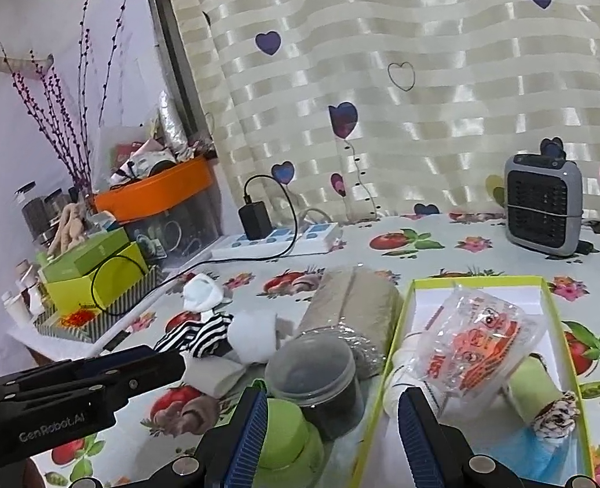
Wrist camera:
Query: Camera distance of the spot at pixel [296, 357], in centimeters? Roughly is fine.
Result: 27 cm
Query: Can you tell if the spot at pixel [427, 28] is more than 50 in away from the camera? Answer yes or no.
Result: No
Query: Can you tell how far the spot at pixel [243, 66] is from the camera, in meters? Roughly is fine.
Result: 0.64 m
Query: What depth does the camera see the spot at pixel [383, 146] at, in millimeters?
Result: 591 mm
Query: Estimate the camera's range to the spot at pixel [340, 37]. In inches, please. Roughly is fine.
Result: 21 in
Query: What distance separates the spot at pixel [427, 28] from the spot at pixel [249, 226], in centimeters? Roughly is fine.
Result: 48 cm
